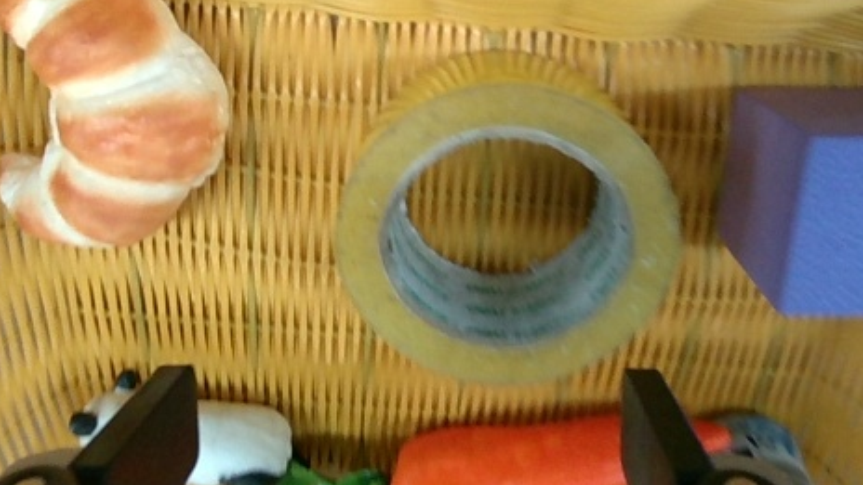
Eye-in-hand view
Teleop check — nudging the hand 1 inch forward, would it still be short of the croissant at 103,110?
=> yep
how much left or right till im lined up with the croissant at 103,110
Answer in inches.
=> 3.9 inches to the left
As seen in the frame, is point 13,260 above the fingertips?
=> yep
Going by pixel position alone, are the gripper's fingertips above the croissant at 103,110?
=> nope
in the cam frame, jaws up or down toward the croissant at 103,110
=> up
